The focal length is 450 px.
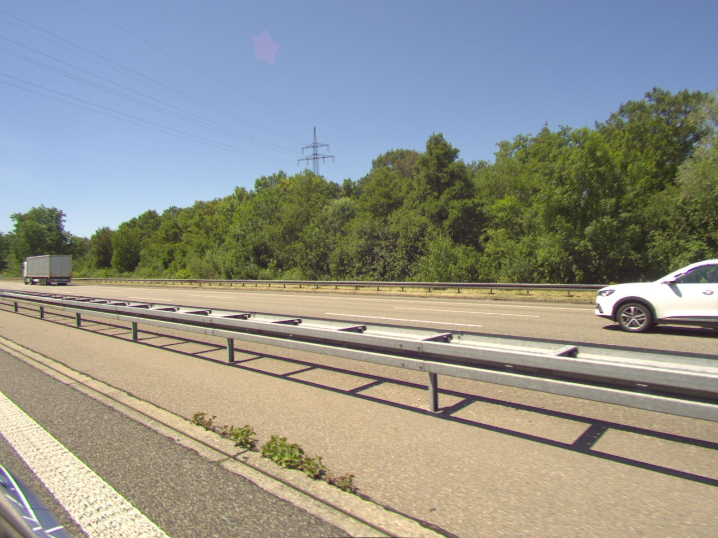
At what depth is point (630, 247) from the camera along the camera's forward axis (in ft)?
69.6

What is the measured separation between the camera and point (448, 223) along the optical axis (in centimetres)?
3174

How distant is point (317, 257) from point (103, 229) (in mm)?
57715

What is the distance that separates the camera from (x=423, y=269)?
31.0 metres

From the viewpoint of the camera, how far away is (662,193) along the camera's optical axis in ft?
74.9

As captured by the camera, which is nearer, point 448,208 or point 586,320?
point 586,320

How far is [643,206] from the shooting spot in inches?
933

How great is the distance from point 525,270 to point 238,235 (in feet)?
109

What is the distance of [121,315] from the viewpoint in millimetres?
9660

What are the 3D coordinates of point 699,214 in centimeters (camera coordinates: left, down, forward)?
(-1621, -253, 2075)

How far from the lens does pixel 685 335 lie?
9.57 metres

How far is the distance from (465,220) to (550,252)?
9.29 m

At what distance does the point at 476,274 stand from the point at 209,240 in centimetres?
3602

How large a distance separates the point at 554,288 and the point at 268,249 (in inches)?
1264

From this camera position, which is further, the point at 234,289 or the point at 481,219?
the point at 234,289

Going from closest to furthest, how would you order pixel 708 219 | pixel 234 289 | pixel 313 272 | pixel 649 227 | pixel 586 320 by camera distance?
1. pixel 586 320
2. pixel 708 219
3. pixel 649 227
4. pixel 313 272
5. pixel 234 289

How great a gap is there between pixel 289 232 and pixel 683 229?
1471 inches

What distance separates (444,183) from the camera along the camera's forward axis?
34.5 meters

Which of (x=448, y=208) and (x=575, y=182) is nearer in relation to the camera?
(x=575, y=182)

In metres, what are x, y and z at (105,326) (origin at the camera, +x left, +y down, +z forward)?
(7.23, 1.59, 13.02)

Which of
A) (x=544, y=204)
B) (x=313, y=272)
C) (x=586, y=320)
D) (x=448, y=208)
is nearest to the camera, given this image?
(x=586, y=320)

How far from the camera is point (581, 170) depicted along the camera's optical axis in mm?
21640

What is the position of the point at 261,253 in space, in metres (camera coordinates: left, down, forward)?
(9.54, -1.49, 44.46)
